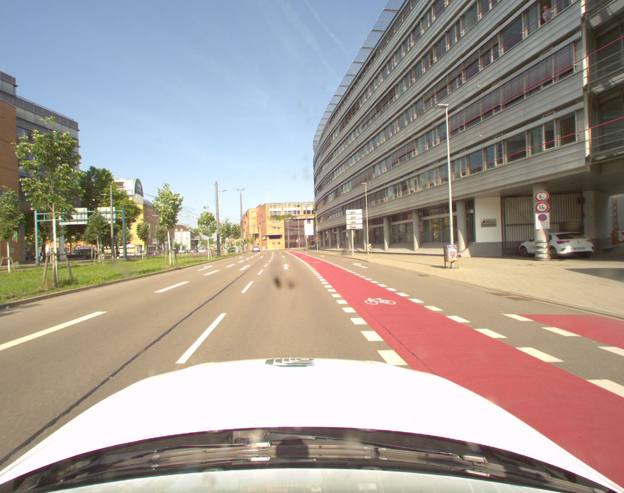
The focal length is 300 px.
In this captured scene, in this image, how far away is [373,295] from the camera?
8.86 metres

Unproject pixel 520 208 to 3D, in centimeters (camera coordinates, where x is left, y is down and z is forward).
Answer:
(-1462, -270, 2273)

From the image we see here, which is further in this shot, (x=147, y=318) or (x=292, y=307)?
(x=292, y=307)

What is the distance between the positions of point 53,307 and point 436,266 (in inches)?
678

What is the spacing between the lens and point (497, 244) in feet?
75.5

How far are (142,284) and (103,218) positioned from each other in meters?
27.5

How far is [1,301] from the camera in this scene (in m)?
7.31

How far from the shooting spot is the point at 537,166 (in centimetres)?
1732

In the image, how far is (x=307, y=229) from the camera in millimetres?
77319

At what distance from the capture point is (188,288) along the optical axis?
10.5 m

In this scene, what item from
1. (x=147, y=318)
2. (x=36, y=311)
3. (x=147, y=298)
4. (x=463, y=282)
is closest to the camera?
(x=147, y=318)

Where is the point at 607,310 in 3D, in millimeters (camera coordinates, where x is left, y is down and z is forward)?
(-6105, 1320, 6845)

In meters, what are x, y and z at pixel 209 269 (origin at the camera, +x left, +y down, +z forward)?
(6.69, 1.45, 18.77)

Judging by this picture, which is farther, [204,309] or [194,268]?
[194,268]

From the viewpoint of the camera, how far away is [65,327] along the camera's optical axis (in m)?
5.16

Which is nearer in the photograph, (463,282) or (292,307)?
(292,307)

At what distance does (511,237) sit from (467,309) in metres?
19.2

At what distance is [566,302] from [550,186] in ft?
50.4

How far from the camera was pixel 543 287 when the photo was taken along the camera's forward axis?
32.5 feet

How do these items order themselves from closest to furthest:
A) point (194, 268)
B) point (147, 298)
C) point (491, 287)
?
point (147, 298) → point (491, 287) → point (194, 268)

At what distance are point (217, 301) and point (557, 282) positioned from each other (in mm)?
10754

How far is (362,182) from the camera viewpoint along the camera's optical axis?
37804 mm

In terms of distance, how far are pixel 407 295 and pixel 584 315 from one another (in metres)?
3.57
